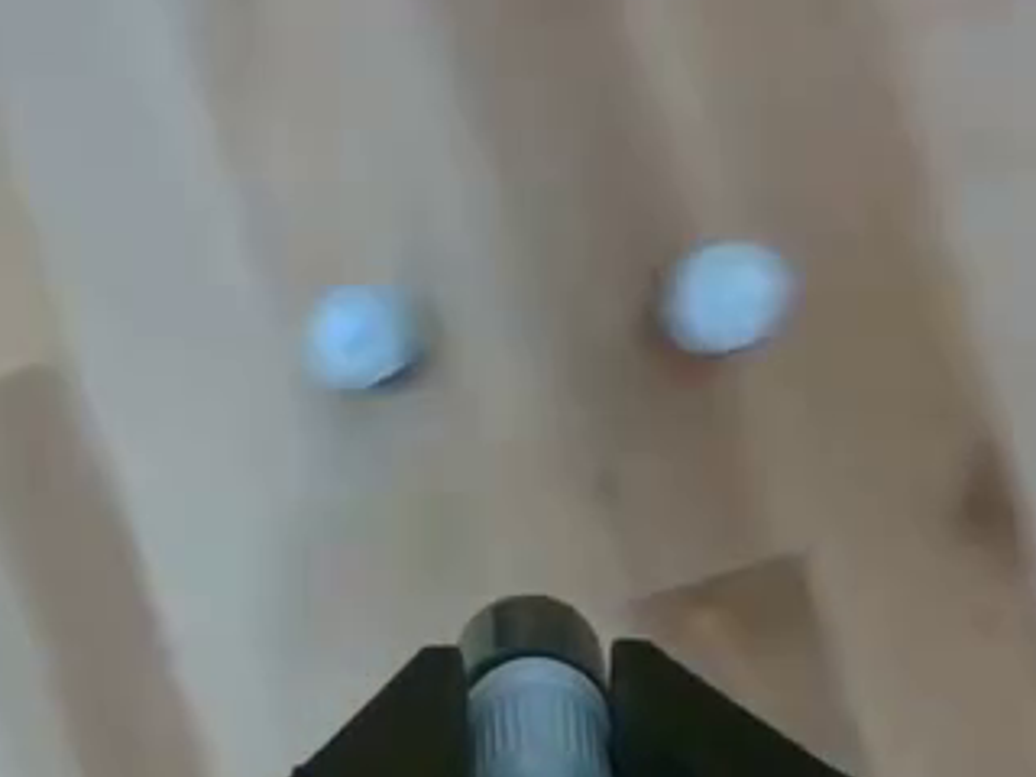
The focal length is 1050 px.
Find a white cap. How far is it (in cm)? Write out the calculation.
Location: (736, 289)
Endpoints: (668, 299), (794, 299)
Span in pixels = 794 - 668 = 126 px
Actual span ≈ 2.0 cm
Depth = focal length × actual span / span in pixels = 1050 × 2.0 / 126 = 16.7 cm
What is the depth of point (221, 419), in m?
0.21
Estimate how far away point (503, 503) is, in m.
0.21
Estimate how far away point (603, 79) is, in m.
0.21
